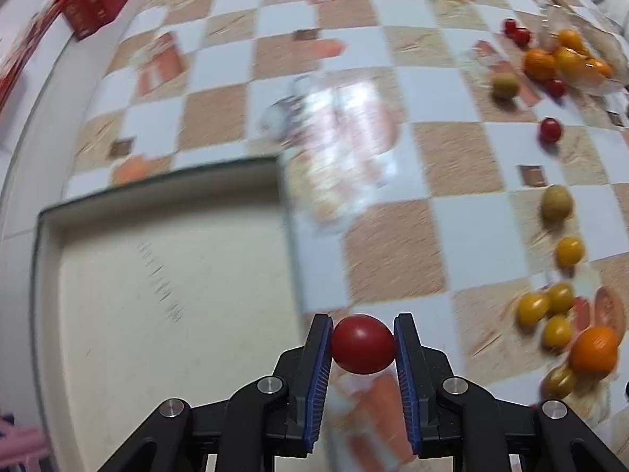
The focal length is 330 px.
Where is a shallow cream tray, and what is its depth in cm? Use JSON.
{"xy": [160, 279], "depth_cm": 18.9}
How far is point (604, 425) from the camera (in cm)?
17.7
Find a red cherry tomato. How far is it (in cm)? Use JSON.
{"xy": [362, 343], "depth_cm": 11.3}
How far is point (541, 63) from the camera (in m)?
0.255
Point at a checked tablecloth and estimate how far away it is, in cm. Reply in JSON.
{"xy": [233, 10], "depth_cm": 29.0}
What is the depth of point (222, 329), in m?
0.185
